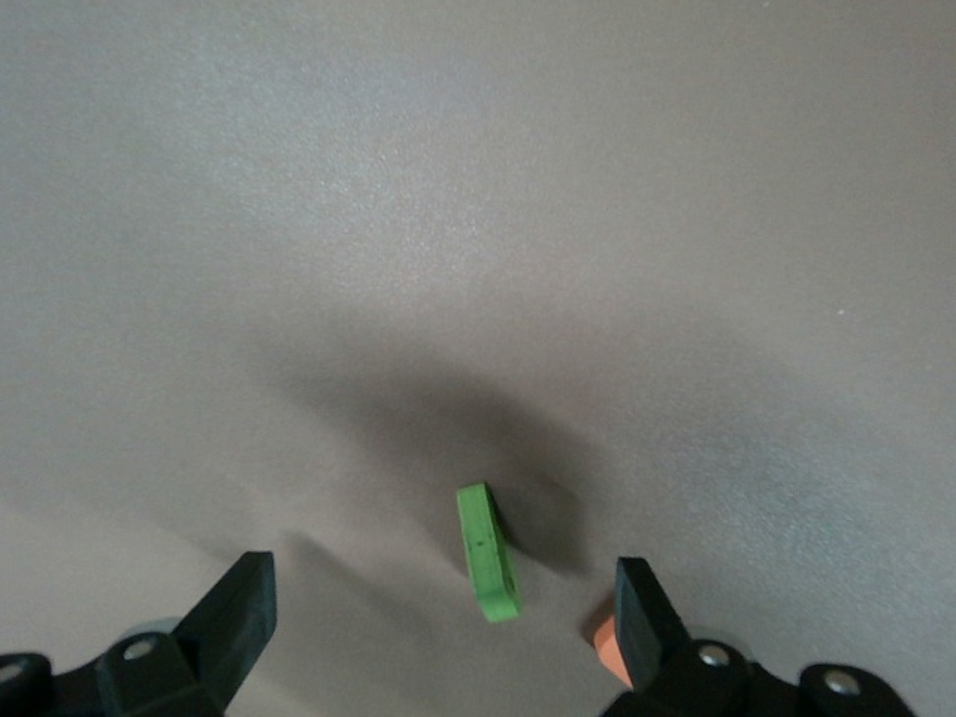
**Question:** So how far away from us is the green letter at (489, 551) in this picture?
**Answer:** roughly 15.1 centimeters

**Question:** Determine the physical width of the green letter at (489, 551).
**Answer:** roughly 1.2 centimeters

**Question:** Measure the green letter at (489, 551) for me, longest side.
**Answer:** roughly 3.6 centimeters

